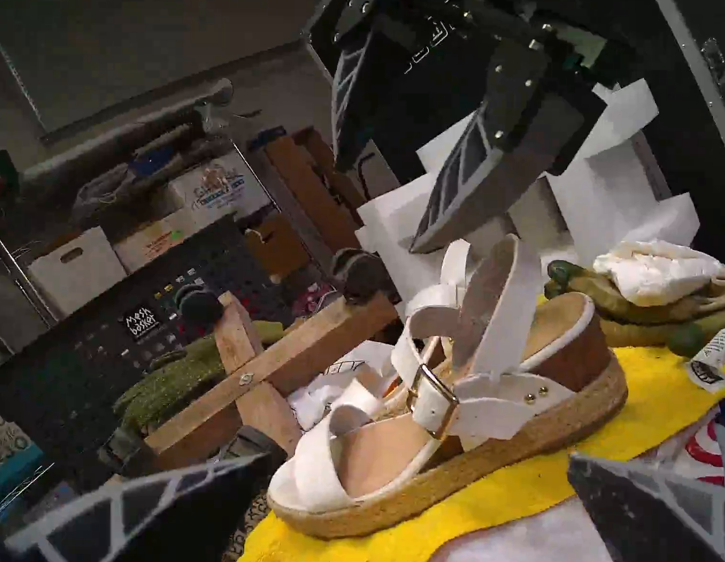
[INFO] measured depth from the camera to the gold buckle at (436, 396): 8 inches
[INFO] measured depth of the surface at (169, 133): 93 inches
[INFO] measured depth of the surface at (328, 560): 11 inches
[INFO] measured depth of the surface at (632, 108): 34 inches
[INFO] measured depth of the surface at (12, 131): 88 inches
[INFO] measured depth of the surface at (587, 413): 9 inches
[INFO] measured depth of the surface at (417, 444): 10 inches
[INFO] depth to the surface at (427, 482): 9 inches
